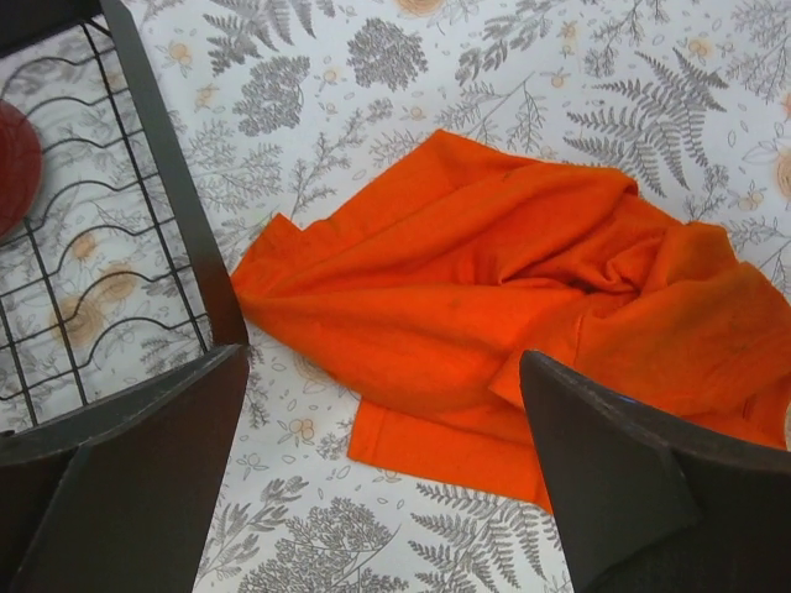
- For someone behind the camera facing the same way, is the red bowl @ <20, 148> on their right-hand side?
[A] yes
[B] no
- B
- Nudging the red bowl @ <20, 148> so it sits nearer the image's vertical centre line means moving it which way, left or right?
[A] right
[B] left
- A
